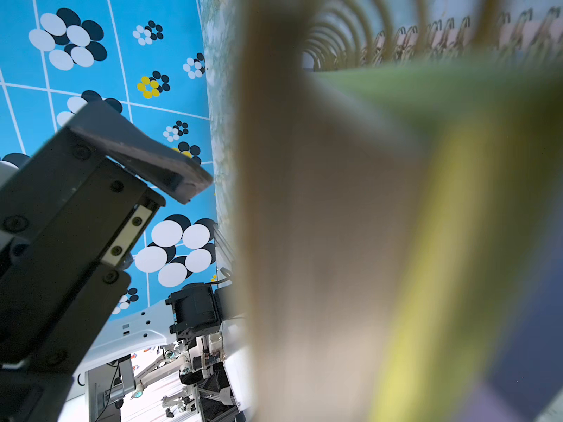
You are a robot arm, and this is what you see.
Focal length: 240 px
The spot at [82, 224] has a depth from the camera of 15 cm.
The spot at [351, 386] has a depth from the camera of 6 cm.
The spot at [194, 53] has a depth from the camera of 62 cm.
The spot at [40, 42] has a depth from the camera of 52 cm.
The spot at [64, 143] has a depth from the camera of 14 cm.
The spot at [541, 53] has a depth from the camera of 9 cm.
